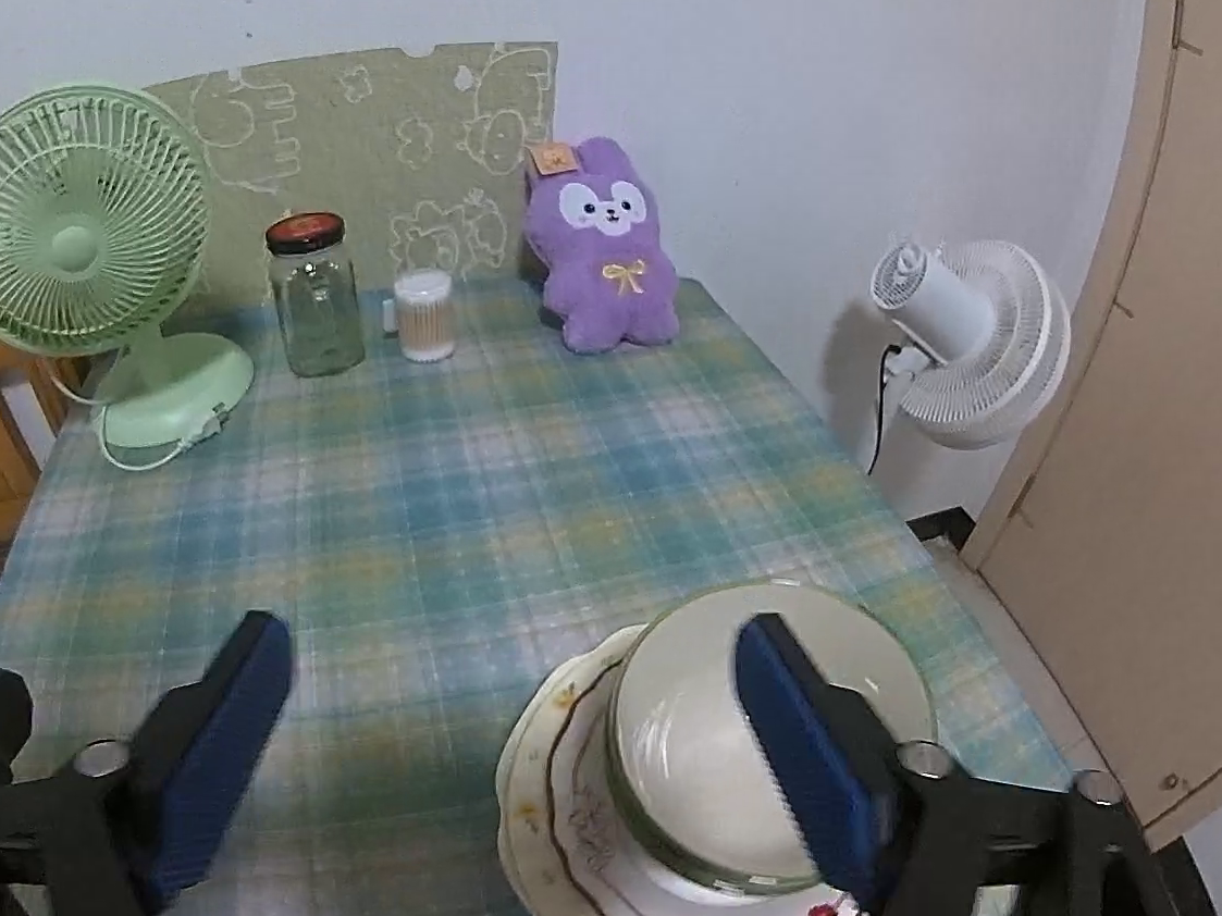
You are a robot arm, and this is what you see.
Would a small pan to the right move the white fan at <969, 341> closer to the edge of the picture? no
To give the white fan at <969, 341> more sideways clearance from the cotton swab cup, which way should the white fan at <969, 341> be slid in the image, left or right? right
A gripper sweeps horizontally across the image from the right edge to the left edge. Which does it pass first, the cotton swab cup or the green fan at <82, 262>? the cotton swab cup
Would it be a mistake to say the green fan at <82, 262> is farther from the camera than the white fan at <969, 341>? yes
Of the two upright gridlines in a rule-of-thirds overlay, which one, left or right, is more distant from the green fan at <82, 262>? right
